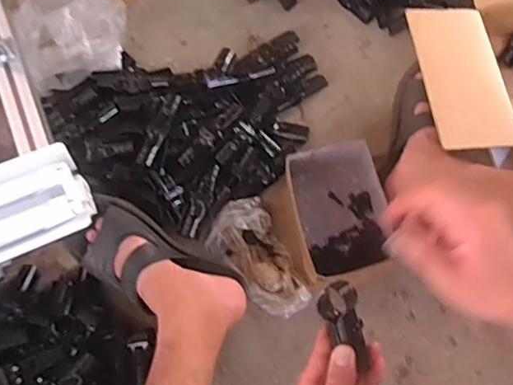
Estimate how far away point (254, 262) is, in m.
0.809
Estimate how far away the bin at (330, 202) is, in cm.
84.4
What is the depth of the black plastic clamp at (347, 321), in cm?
50.3
